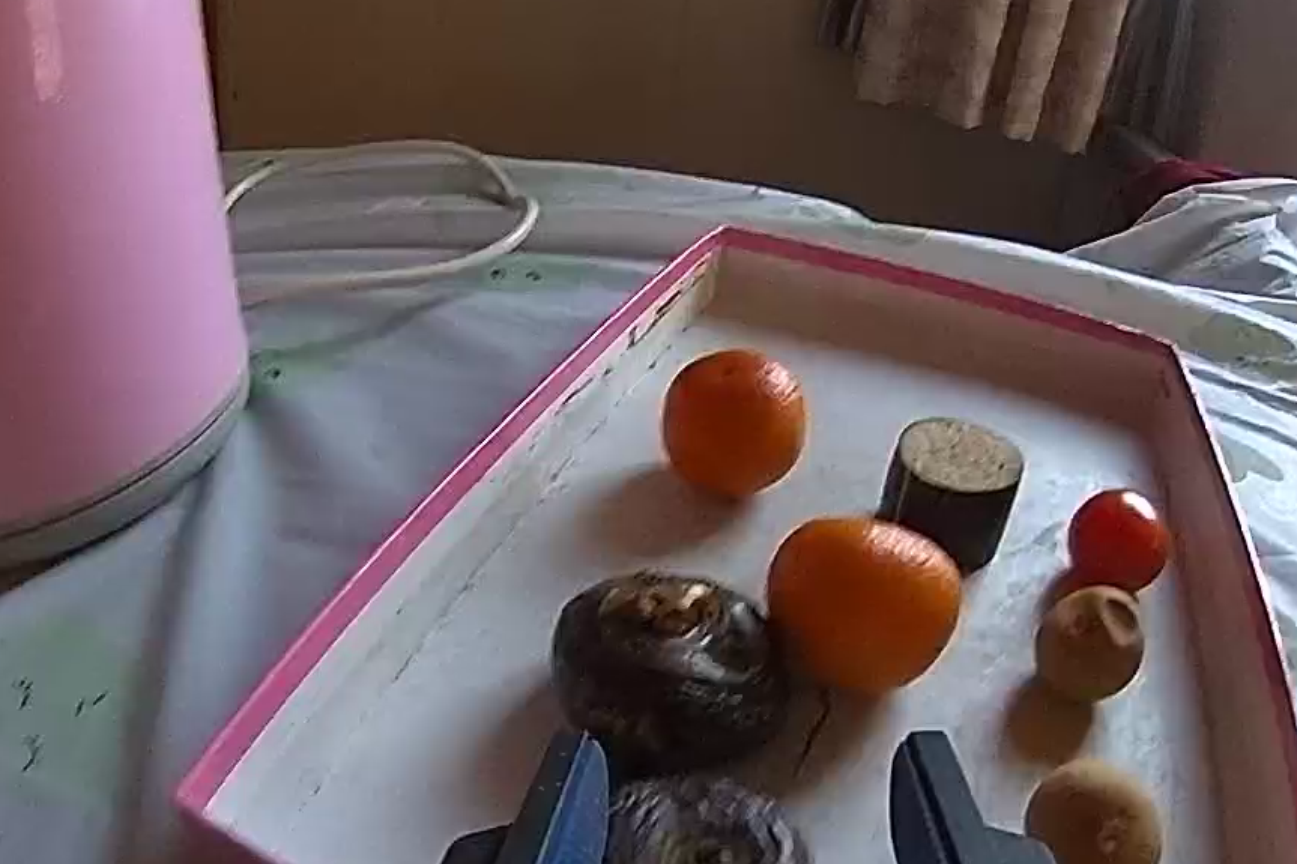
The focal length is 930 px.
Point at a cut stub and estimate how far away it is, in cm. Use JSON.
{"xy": [952, 472], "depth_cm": 23.3}
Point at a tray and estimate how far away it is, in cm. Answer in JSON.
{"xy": [1188, 564], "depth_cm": 25.6}
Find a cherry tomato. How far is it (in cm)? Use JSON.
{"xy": [1117, 537], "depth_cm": 23.0}
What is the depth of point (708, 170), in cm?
128.6
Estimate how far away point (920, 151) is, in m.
1.215
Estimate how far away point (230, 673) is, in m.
0.179
